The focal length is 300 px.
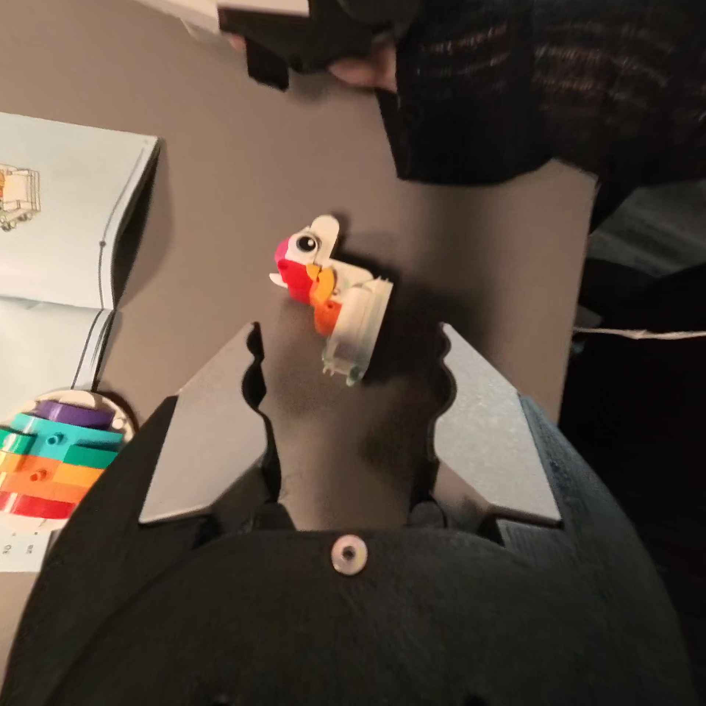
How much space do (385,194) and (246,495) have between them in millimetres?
210

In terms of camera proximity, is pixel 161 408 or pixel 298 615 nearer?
pixel 298 615

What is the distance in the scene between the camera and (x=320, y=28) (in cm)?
14.1

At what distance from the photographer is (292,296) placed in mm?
178

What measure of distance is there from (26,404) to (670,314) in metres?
0.37

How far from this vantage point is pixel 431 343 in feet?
0.62

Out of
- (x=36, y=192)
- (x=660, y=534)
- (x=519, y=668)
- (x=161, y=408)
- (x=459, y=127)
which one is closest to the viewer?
(x=519, y=668)

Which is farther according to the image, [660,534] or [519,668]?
[660,534]

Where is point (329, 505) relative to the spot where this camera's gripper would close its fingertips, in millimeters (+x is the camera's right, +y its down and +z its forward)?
(-13, 96, 5)

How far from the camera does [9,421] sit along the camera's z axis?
142 millimetres

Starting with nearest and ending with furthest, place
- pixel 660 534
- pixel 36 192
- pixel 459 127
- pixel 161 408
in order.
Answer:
pixel 161 408 → pixel 660 534 → pixel 36 192 → pixel 459 127

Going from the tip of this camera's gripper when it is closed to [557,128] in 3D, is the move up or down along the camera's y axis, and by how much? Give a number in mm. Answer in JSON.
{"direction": "up", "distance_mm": 148}

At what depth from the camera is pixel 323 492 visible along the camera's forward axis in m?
0.16

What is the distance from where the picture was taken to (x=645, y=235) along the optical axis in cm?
132.2

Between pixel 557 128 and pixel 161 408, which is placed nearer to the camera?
pixel 161 408

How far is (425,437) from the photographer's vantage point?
0.17m

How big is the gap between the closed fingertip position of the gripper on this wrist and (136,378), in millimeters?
120

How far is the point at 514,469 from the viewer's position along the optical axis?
0.07 m

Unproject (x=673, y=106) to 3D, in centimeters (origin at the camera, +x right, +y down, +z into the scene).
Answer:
(21.4, -16.5, 19.8)

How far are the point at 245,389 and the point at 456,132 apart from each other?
0.23 metres

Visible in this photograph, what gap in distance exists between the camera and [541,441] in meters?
0.08

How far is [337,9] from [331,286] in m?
0.13

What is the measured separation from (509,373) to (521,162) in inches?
6.37

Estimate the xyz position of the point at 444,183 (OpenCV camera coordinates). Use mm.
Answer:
(68, -126, 220)

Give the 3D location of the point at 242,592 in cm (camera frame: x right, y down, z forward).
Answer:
(-1.7, 3.7, 4.6)

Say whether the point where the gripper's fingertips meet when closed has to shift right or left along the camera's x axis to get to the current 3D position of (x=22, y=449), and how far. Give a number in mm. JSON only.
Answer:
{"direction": "left", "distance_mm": 148}

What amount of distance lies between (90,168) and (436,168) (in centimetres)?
22.1
